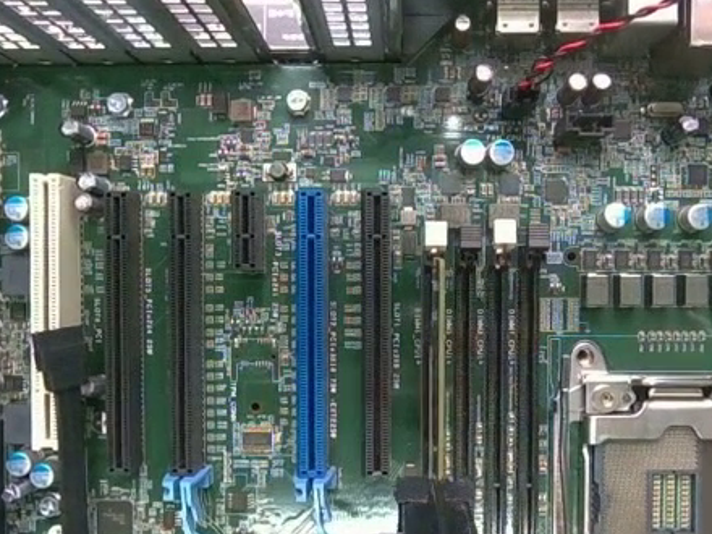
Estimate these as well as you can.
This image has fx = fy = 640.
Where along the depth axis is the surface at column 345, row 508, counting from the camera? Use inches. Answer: Maybe 8.3 inches.
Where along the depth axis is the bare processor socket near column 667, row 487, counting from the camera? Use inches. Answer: Maybe 7.9 inches.
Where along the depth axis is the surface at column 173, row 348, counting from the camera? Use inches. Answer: Maybe 8.4 inches.
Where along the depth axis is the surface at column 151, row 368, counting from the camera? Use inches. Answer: Maybe 8.5 inches.
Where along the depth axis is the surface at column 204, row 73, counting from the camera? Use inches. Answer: Maybe 8.5 inches.
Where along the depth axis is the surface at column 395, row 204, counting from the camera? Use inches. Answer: Maybe 8.3 inches.
